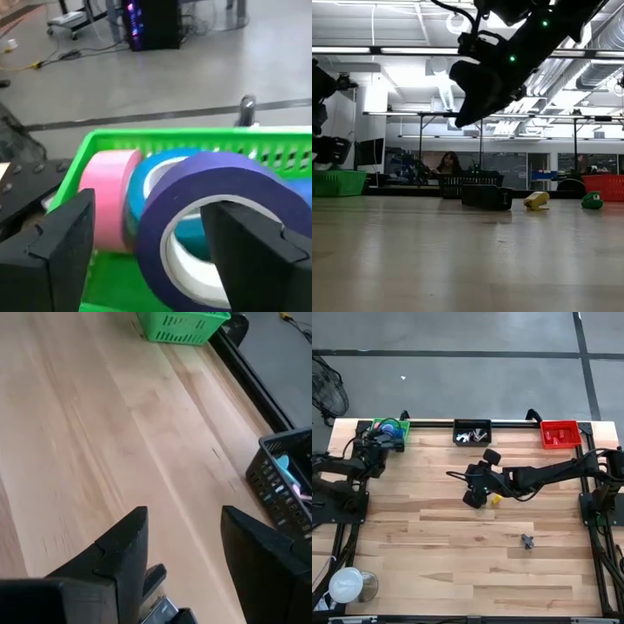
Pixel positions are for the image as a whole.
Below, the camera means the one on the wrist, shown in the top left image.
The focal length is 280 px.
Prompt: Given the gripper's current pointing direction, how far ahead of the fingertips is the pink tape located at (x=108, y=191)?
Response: Approx. 3 cm.

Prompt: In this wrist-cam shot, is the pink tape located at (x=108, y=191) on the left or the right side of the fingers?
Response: For the pink tape located at (x=108, y=191), it's left.

